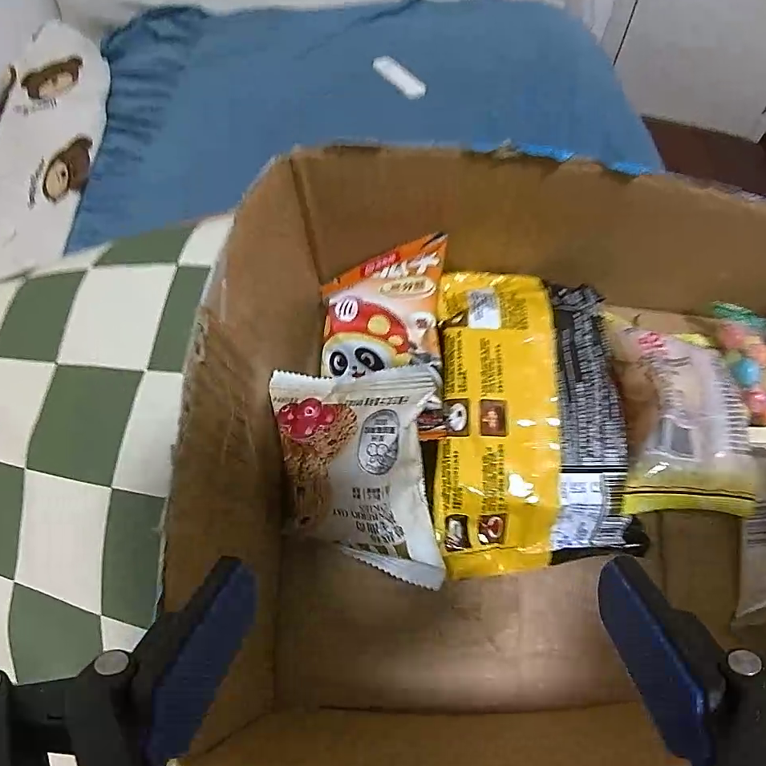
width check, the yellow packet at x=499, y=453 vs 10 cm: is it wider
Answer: nope
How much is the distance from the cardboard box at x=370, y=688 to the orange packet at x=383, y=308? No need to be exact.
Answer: 18 cm
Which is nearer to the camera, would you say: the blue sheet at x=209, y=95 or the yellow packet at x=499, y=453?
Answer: the yellow packet
